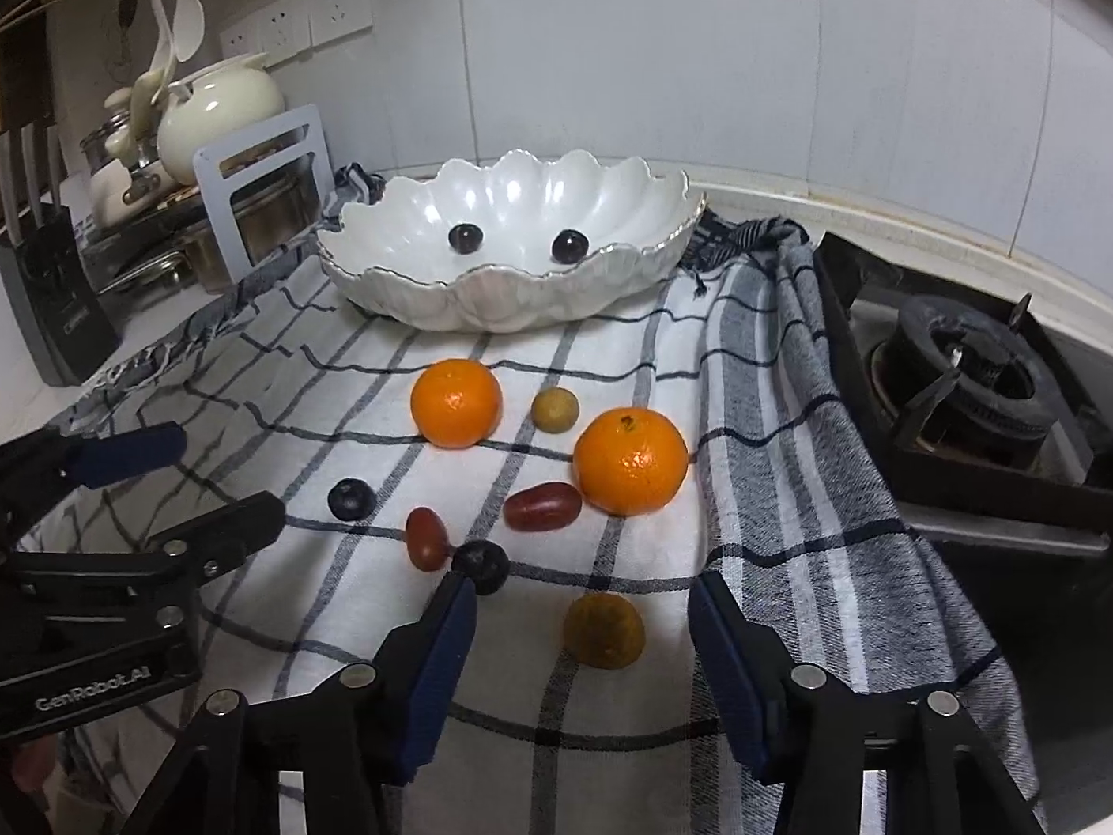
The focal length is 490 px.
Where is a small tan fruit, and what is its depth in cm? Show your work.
Location: (555, 409)
Edge pixels: (547, 434), (563, 387)
Size in the image = √((563 - 547)² + (434 - 387)²) = 50 px
True size ≈ 2.4 cm
Distance from the camera = focal length · true size / size in the image = 490 · 2.4 / 50 = 23.5 cm
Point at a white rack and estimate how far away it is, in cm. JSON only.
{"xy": [215, 204], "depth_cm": 31.2}
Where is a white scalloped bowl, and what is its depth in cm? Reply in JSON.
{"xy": [496, 301], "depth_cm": 24.2}
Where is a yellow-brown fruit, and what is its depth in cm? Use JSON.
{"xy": [602, 629], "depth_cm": 15.2}
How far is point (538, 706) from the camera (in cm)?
15.0
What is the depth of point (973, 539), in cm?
16.7
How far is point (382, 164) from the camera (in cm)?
46.8
